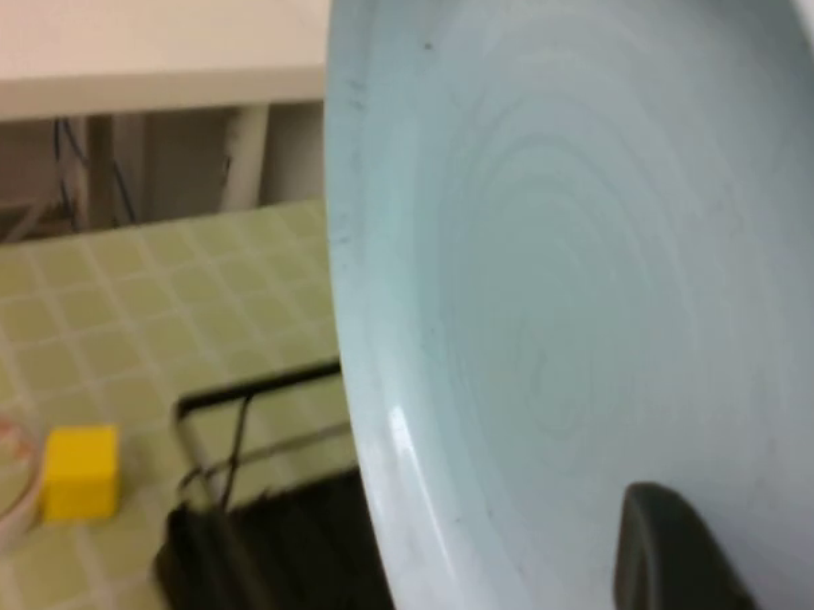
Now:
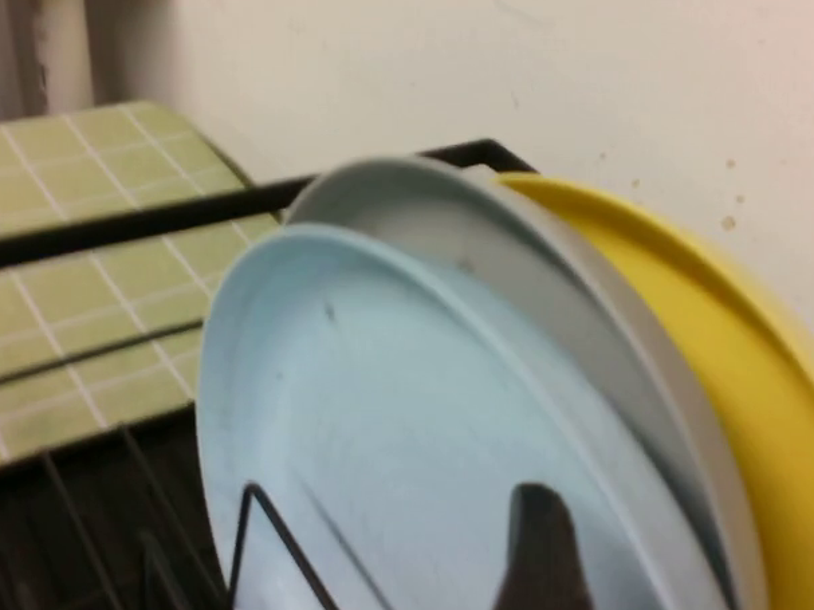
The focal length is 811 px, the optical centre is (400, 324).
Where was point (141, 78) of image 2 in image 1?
[300, 171]
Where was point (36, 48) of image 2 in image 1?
[225, 145]
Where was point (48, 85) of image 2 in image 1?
[230, 170]
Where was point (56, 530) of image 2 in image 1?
[350, 529]
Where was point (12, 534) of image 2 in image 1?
[325, 530]
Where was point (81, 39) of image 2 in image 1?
[262, 141]
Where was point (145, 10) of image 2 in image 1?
[317, 124]
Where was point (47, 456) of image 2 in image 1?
[336, 481]
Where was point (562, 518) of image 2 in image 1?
on the gripper
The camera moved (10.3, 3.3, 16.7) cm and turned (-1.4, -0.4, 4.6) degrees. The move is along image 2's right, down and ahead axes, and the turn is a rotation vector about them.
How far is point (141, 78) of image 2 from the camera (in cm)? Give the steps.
Match in image 1: (300, 171)
Lens distortion: small
Without the rotation = (300, 171) rotated by (1.4, 0.4, -4.6) degrees = (292, 159)
Disparity in x = 292 - 141 = 151 px
Pixels from centre = 292 - 400 = -108 px
Depth = (focal length * move right - pixels from centre * move ahead) / disparity = (811 * 10.3 - (-108) * 16.7) / 151 = (8353.3 - (-1803.6)) / 151 = 10156.9 / 151 = 67.3 cm
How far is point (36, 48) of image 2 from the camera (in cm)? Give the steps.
Match in image 1: (225, 145)
Lens distortion: small
Without the rotation = (225, 145) rotated by (1.4, 0.4, -4.6) degrees = (215, 139)
Disparity in x = 215 - 36 = 179 px
Pixels from centre = 215 - 400 = -185 px
Depth = (focal length * move right - pixels from centre * move ahead) / disparity = (811 * 10.3 - (-185) * 16.7) / 179 = (8353.3 - (-3089.5)) / 179 = 11442.8 / 179 = 63.9 cm
